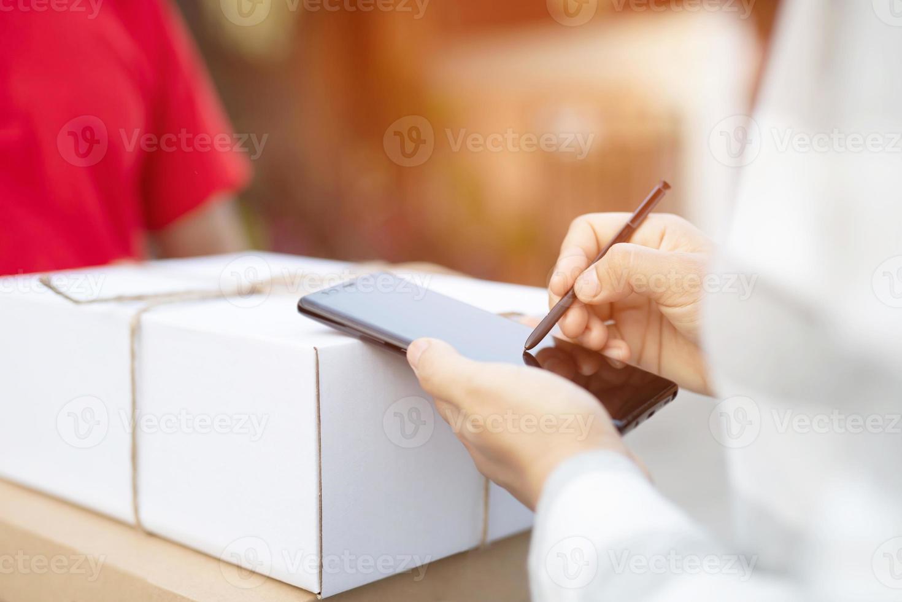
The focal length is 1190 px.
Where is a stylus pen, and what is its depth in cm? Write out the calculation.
Position in the image: (617, 239)
Opposite edges: (527, 347), (667, 183)
Apparent size = sqrt((667 - 527)^2 + (347 - 183)^2) = 216 px
True size ≈ 9.4 cm
Depth = focal length * true size / apparent size = 1190 * 9.4 / 216 = 51.8 cm
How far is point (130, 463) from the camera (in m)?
0.502
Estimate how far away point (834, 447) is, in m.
0.366
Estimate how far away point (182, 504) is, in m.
0.488
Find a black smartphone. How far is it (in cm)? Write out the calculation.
Position in the image: (481, 340)
Opposite edges: (303, 297), (674, 397)
Apparent size = sqrt((674 - 303)^2 + (397 - 297)^2) = 384 px
True size ≈ 15.4 cm
Depth = focal length * true size / apparent size = 1190 * 15.4 / 384 = 47.7 cm
